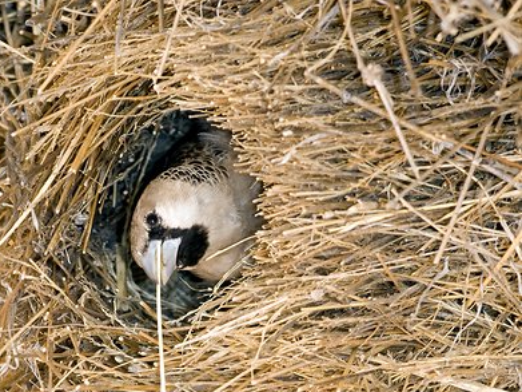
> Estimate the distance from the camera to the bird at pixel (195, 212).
49 cm
